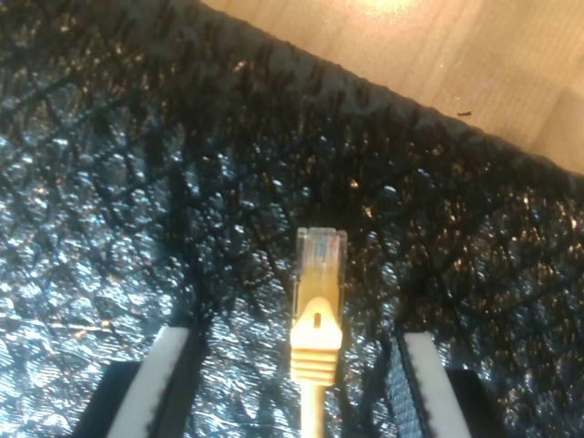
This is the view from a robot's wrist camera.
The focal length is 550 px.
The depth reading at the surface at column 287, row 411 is 6.0 inches.
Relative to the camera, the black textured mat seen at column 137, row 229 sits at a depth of 5.3 inches.
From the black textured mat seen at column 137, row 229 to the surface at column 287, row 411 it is 2.5 inches.
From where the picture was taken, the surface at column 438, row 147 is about 5.3 inches away.
